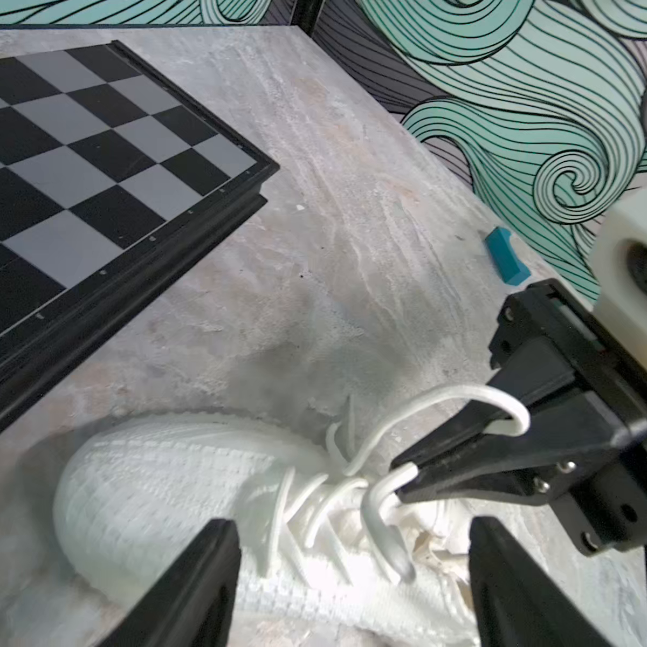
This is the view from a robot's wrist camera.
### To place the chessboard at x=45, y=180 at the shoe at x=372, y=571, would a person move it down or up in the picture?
down

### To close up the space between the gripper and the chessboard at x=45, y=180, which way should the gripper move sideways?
left

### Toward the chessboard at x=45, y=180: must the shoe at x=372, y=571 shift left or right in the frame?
left

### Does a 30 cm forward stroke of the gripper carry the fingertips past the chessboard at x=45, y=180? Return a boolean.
true

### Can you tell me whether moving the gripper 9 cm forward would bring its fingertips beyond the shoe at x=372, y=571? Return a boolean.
true

